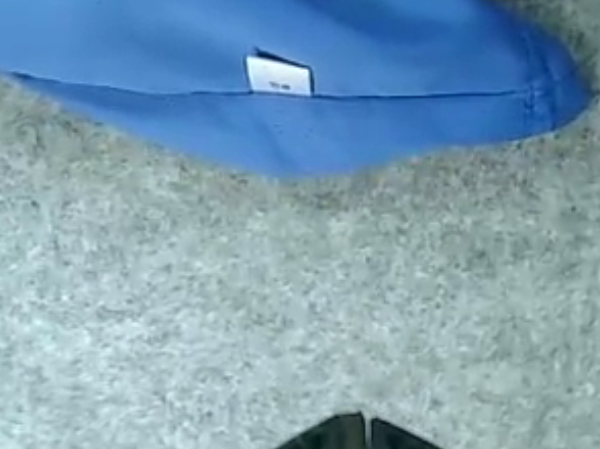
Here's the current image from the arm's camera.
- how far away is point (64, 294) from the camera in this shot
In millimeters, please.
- Around 269 millimeters
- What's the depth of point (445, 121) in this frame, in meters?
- Around 0.213 meters
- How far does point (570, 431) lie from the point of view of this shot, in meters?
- Around 0.234 meters
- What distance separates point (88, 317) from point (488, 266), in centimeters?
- Around 11.3 centimeters
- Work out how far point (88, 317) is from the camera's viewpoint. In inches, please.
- Around 10.5 inches
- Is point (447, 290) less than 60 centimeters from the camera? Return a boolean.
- True
